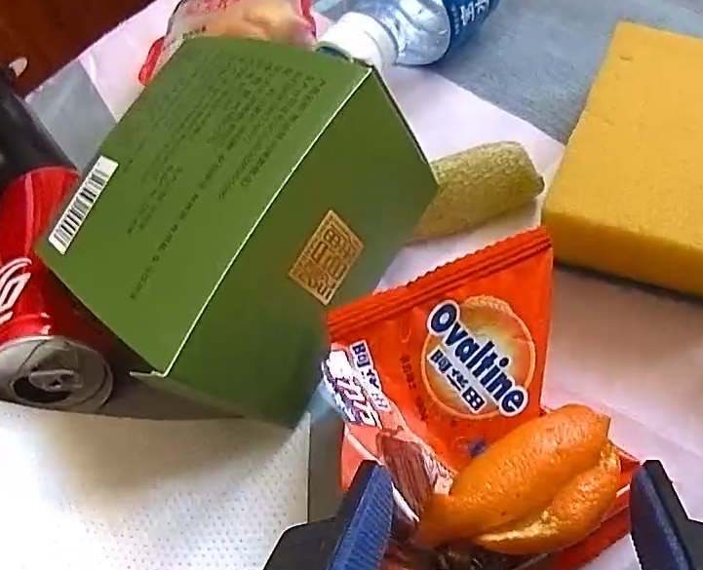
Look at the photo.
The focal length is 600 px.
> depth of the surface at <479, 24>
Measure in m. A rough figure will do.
About 0.26 m
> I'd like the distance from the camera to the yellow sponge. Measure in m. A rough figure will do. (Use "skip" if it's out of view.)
About 0.17 m
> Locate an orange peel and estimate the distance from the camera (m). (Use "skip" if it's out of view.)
<533, 486>, 0.12 m
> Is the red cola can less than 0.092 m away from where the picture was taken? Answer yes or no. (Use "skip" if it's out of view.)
No
